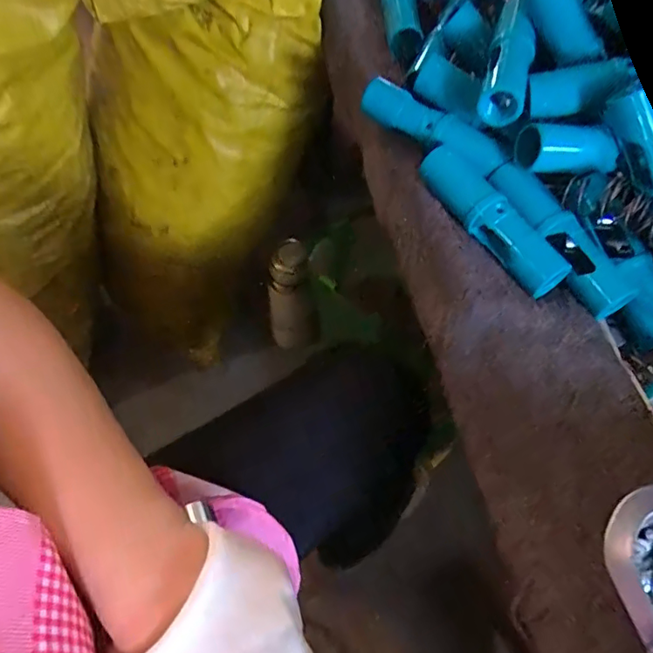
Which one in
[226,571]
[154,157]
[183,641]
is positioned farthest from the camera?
[154,157]

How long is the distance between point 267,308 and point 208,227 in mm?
206

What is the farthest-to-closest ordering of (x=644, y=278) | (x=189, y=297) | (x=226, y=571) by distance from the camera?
(x=189, y=297), (x=644, y=278), (x=226, y=571)

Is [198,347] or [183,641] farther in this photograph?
[198,347]

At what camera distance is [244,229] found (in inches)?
29.19

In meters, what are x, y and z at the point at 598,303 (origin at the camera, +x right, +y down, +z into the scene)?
(0.168, -0.014, 0.328)

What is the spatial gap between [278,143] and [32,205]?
0.940ft

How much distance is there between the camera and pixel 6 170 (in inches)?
21.39

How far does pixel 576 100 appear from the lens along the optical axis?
346mm

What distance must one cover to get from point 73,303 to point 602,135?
0.66 m

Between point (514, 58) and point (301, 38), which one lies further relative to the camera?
point (301, 38)

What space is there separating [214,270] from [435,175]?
49.4 cm

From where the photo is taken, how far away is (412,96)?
0.37 meters

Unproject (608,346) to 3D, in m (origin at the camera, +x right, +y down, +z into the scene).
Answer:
(0.171, 0.012, 0.322)

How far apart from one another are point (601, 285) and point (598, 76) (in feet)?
0.44

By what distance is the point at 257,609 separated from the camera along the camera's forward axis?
0.24m

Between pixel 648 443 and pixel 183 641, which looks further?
pixel 648 443

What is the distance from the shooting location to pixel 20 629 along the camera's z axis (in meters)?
0.19

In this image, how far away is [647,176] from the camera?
333 mm

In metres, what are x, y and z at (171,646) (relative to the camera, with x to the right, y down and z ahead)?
(-0.065, 0.134, 0.223)

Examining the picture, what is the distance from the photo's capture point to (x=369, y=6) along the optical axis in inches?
23.89

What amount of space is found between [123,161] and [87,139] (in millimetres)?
45

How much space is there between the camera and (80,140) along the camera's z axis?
0.58 m
